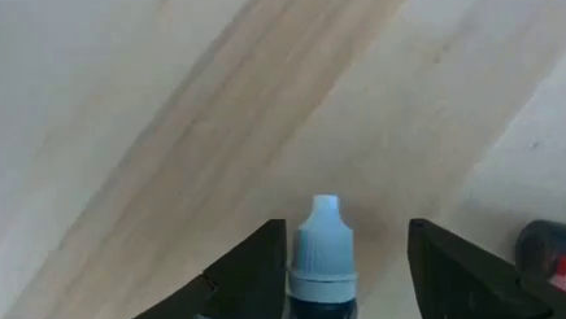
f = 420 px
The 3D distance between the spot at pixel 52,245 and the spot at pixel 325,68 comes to 3.5in.
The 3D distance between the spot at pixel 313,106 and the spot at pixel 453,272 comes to 2.3in.
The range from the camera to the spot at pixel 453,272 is 3.1in.
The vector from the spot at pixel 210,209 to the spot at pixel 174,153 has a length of 0.7in.
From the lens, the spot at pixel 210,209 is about 4.6in away.
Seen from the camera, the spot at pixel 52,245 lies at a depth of 4.7in.
